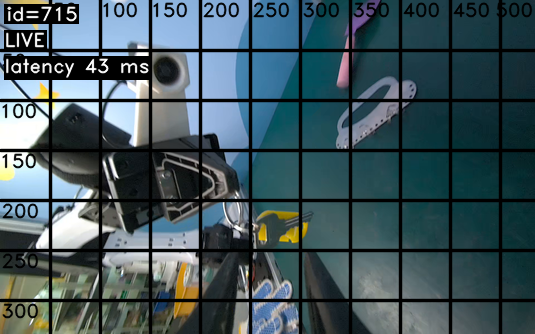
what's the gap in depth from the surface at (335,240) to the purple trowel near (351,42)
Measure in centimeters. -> 8.2 cm
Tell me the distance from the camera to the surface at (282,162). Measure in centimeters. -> 54.4 cm
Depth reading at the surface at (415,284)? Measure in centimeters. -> 21.1 cm
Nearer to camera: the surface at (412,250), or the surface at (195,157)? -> the surface at (195,157)
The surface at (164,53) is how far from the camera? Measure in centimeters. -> 14.2 cm
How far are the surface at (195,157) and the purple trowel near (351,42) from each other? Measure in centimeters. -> 41.2 cm
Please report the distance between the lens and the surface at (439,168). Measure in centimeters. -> 22.5 cm
